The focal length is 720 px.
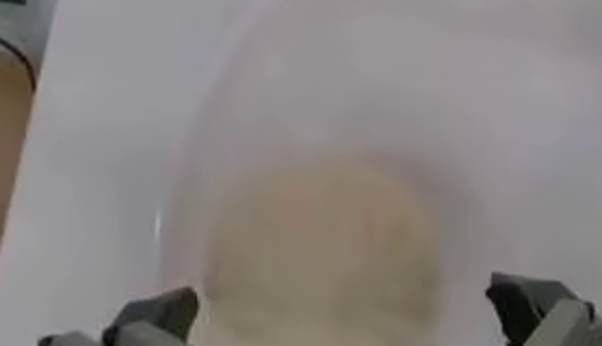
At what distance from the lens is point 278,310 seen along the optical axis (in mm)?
243

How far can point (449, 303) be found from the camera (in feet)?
0.817

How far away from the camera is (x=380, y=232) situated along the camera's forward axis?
24.7 centimetres

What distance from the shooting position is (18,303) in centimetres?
27.2

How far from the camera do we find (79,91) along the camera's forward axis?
27.1 centimetres

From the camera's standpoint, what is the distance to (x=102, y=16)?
0.889 feet

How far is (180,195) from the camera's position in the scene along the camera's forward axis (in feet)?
0.814

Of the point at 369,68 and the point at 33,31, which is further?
the point at 33,31

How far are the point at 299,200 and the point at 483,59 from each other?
0.262 ft

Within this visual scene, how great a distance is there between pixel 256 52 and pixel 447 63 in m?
0.066

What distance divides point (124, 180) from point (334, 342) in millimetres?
98

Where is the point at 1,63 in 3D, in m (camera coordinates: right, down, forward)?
(-0.450, -0.165, 1.063)

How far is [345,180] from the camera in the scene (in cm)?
24.5

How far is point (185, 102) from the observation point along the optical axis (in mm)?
267

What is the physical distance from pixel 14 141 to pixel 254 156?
0.918m

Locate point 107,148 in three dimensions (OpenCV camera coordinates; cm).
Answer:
(-7.3, -1.0, 27.0)

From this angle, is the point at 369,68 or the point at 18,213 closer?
the point at 369,68

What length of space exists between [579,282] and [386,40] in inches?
4.20

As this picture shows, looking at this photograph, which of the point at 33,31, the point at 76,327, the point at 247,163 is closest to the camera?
the point at 247,163

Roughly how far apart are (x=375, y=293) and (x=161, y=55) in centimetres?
11.8

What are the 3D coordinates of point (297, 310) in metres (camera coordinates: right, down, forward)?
(-0.001, 0.046, 0.243)

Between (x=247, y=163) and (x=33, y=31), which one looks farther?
(x=33, y=31)

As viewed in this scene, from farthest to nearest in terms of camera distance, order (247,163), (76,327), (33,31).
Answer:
(33,31)
(76,327)
(247,163)
